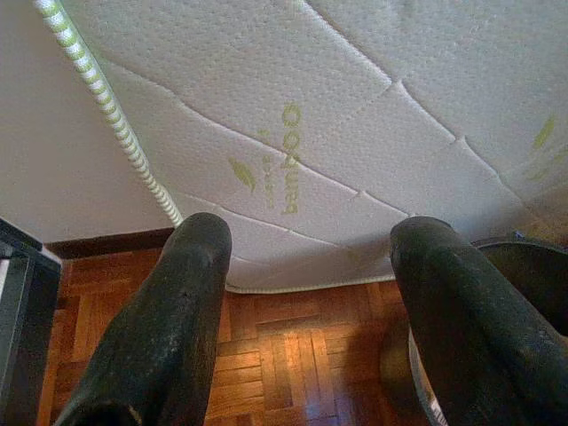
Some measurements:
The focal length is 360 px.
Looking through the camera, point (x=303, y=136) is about 28 cm away.
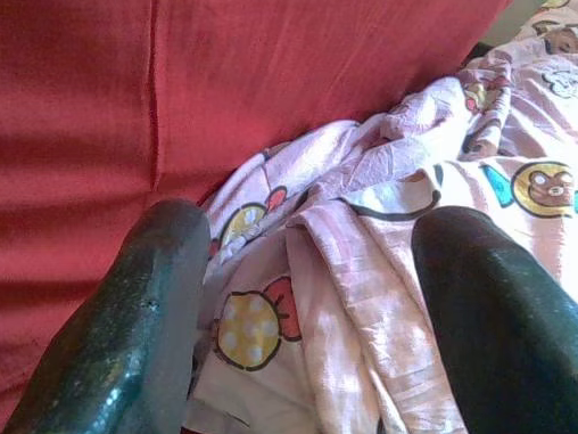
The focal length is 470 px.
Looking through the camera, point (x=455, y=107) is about 57 cm away.
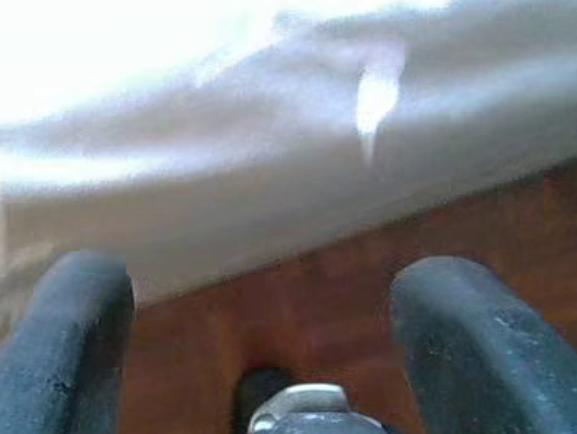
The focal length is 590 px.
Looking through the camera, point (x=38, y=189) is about 25 cm away.
